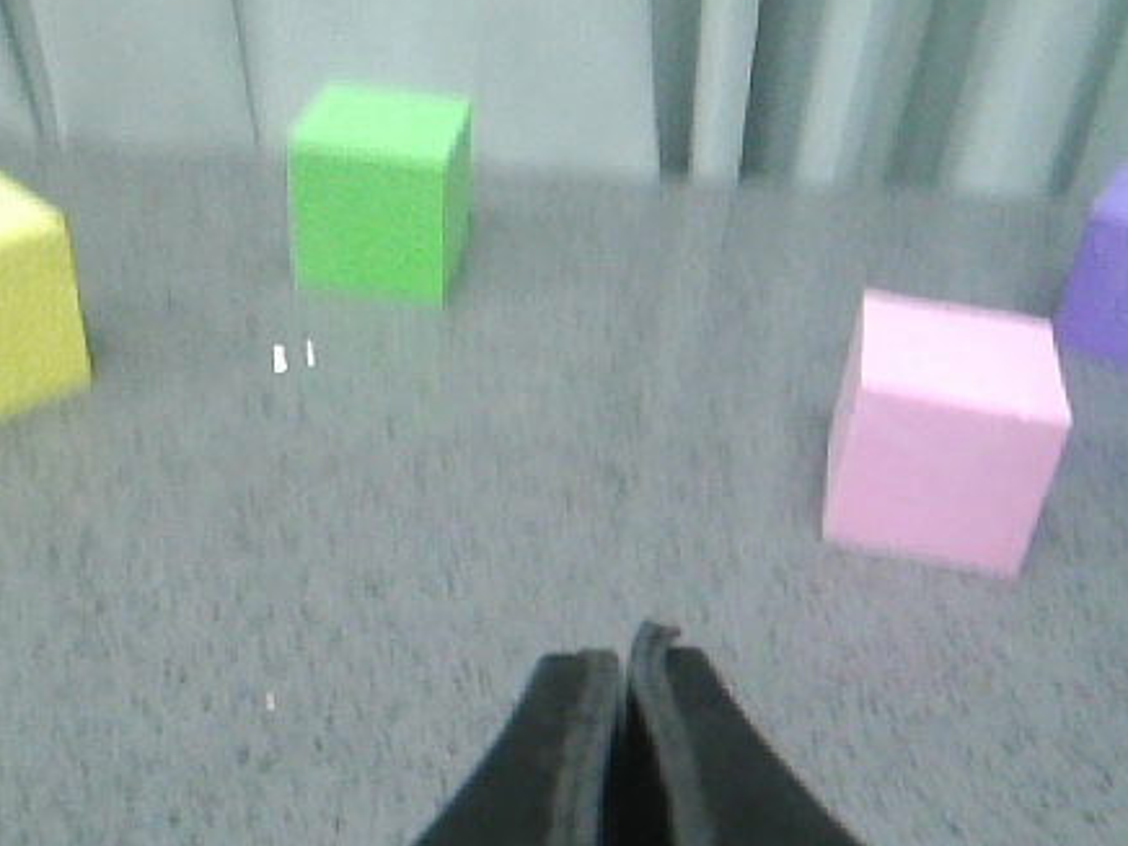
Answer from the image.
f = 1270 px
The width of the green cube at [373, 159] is 6.9 centimetres.
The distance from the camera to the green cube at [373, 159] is 48.1 centimetres.
